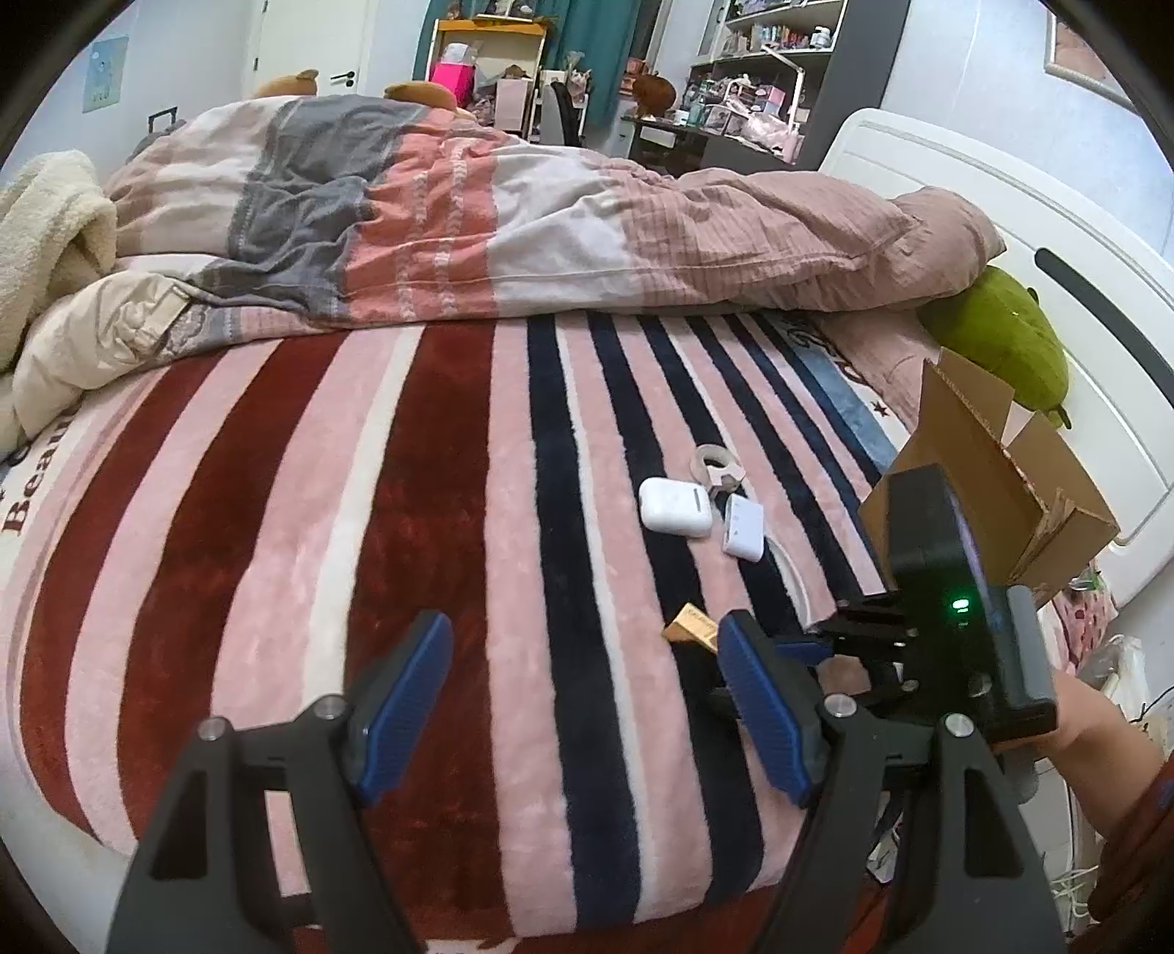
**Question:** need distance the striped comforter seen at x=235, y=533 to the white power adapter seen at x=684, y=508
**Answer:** 29.7 centimeters

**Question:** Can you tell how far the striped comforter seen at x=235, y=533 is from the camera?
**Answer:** 21.9 centimeters

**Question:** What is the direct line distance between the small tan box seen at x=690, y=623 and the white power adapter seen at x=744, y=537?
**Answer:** 8.7 centimeters

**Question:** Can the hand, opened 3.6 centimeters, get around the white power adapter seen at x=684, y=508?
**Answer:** No

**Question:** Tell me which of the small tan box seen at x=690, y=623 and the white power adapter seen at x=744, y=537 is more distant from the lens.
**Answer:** The white power adapter

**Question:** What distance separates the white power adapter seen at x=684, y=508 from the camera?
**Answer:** 29.9 centimeters

